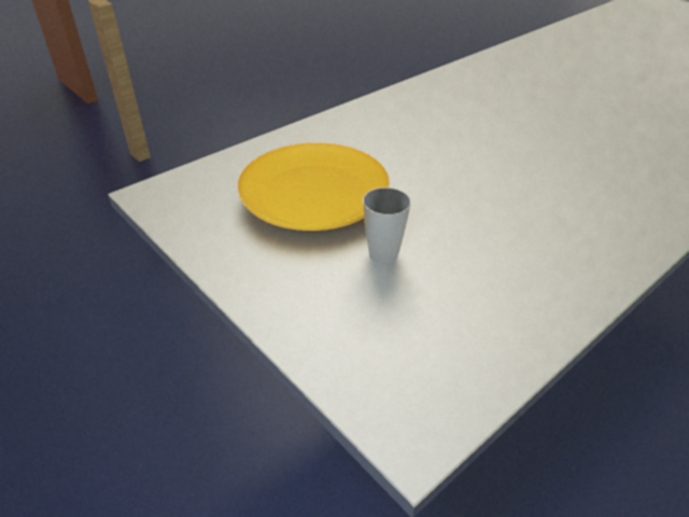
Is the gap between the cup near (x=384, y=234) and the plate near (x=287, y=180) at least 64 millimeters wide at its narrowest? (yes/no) no
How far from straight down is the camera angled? ~49 degrees
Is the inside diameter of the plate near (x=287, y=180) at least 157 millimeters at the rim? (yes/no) yes
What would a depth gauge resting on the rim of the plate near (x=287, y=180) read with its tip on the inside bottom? ~28 millimeters
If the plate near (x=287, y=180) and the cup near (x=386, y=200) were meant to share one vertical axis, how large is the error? ~207 millimeters
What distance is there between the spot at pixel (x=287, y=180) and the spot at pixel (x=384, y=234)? ~303 millimeters
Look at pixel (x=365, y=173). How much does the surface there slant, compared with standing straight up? ~69 degrees
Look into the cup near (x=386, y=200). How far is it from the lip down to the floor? ~102 millimeters
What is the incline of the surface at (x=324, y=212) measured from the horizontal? ~0 degrees
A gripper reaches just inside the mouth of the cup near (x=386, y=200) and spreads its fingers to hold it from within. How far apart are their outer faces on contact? ~70 millimeters
